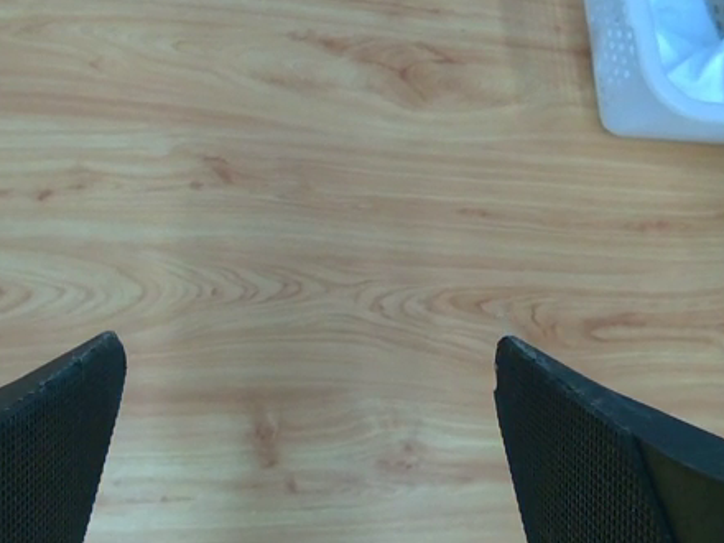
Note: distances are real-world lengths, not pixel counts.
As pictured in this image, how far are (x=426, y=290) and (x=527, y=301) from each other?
0.074 m

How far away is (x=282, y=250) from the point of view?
42.5cm

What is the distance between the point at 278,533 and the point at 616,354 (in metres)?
0.264

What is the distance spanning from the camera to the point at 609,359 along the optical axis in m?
0.465

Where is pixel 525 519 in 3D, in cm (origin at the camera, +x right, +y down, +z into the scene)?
(3.2, 4.9, 13.0)

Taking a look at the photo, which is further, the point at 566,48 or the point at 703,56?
the point at 566,48

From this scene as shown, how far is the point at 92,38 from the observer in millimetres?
426

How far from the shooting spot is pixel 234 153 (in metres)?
0.432

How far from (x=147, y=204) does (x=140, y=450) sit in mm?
154

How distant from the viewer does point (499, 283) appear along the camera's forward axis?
459mm

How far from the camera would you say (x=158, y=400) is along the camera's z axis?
15.04 inches

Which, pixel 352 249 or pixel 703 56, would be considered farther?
pixel 703 56

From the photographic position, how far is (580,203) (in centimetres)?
49.1

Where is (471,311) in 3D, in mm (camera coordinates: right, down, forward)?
(74, 27, 448)

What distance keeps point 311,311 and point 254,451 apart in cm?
9.5

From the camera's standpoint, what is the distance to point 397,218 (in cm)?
45.1

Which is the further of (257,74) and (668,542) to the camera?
(257,74)

